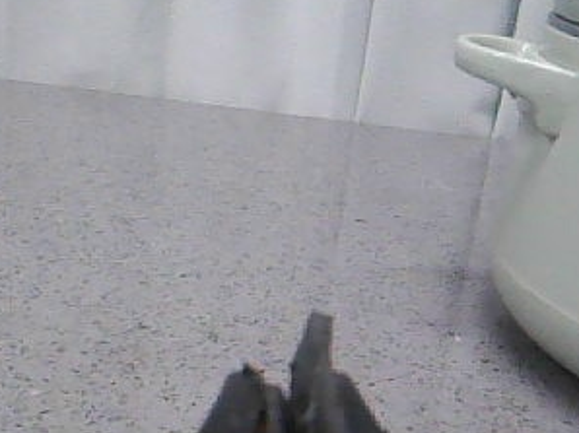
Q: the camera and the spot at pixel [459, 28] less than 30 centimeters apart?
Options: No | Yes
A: No
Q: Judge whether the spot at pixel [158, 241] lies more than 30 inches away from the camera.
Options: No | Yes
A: No
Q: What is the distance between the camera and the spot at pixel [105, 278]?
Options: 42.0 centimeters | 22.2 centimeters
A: 42.0 centimeters
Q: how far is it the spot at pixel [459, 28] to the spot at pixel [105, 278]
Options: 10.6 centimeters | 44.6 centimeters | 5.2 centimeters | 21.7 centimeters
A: 44.6 centimeters
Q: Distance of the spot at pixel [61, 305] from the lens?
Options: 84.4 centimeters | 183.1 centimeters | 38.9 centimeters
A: 38.9 centimeters
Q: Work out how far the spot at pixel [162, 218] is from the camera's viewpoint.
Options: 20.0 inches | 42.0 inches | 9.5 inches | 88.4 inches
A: 20.0 inches
